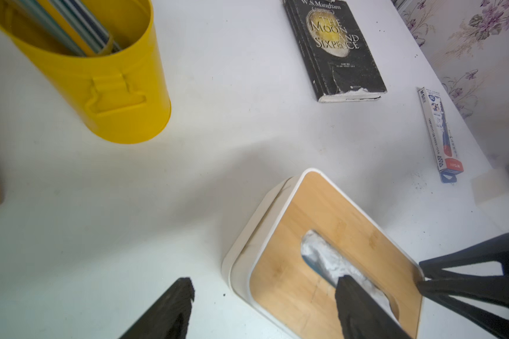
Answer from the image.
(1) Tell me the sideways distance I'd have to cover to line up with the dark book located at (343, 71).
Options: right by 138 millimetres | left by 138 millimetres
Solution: right by 138 millimetres
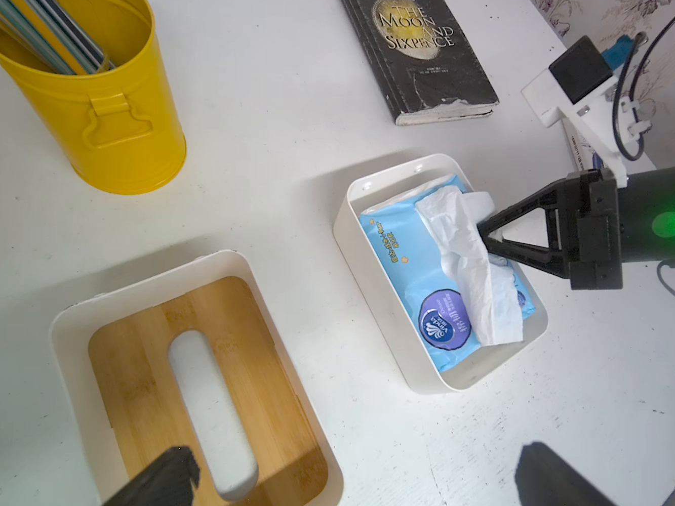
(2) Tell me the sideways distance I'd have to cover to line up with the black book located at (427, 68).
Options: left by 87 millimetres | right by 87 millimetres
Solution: right by 87 millimetres
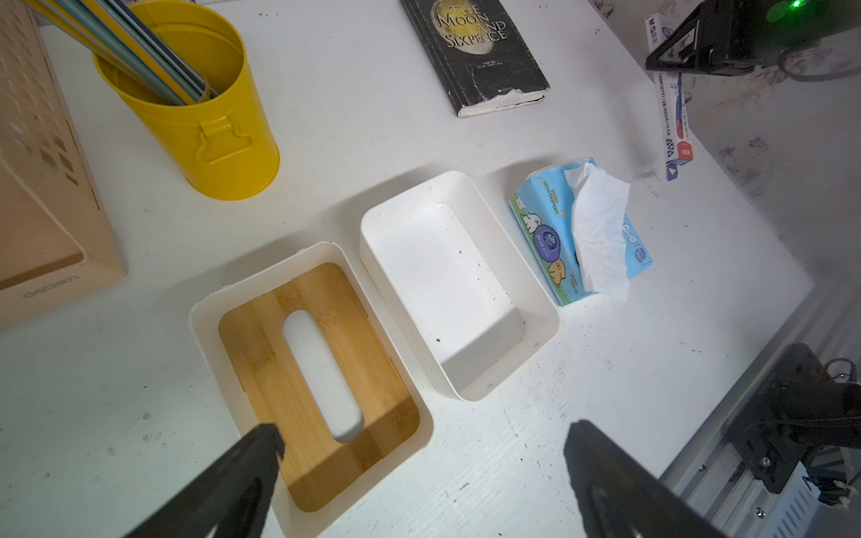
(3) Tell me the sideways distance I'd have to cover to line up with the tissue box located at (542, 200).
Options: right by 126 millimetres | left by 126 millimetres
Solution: right by 126 millimetres
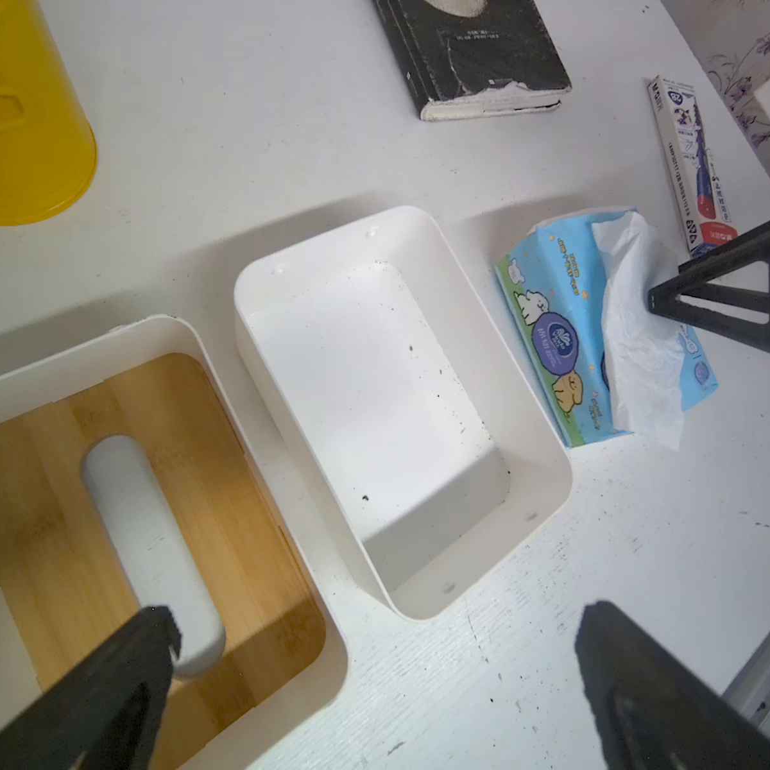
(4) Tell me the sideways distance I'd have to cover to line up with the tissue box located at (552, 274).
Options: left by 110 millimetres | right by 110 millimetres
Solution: right by 110 millimetres
